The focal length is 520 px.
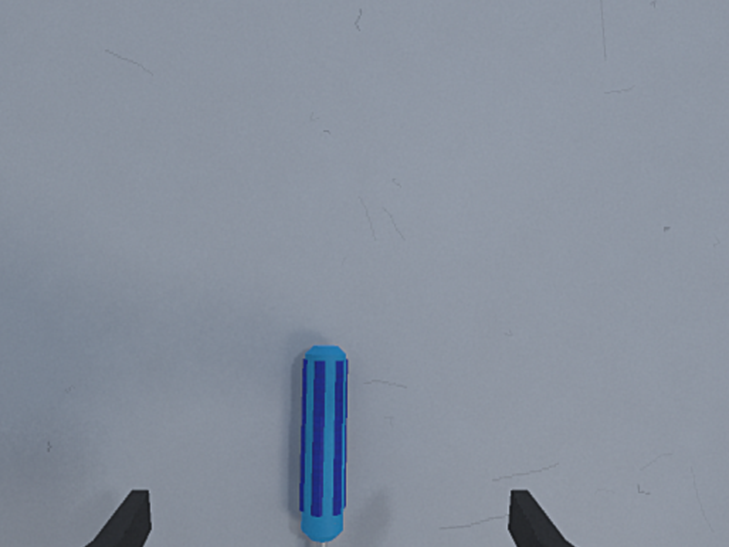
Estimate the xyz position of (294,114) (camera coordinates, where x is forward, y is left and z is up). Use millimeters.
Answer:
(210, 29, 65)

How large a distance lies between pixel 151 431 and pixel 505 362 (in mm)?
142

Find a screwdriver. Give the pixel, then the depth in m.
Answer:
(324, 452), 0.185 m

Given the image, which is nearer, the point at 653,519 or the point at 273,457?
the point at 273,457

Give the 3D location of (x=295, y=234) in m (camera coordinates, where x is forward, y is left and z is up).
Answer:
(0.206, 0.028, 0.016)

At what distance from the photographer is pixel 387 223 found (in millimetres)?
213

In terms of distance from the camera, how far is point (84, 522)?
183 millimetres

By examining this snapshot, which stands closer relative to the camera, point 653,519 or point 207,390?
point 207,390

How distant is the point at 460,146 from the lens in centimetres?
22.2

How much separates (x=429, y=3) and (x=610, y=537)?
237mm

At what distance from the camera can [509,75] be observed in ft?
0.75

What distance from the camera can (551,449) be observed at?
0.719ft

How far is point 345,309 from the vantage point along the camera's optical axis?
0.21 m

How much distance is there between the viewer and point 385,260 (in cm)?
21.2

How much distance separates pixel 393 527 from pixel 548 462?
0.07m

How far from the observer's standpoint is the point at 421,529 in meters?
0.21

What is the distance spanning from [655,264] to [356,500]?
16.3 cm
